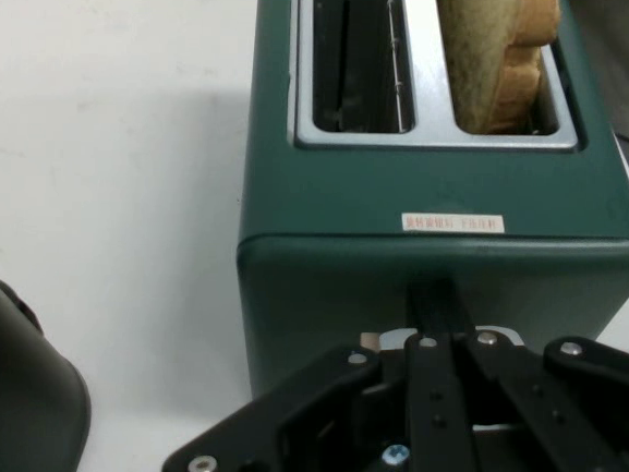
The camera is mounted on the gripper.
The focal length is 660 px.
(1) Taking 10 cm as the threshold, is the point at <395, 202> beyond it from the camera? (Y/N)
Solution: Y
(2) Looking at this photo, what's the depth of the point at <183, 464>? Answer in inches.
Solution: 4.4 in
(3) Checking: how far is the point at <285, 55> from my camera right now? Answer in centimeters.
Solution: 23.8 cm
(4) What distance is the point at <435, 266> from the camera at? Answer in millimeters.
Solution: 193 mm
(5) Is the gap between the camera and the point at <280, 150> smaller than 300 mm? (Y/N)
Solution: Y
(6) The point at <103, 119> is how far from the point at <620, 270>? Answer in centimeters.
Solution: 34.2 cm
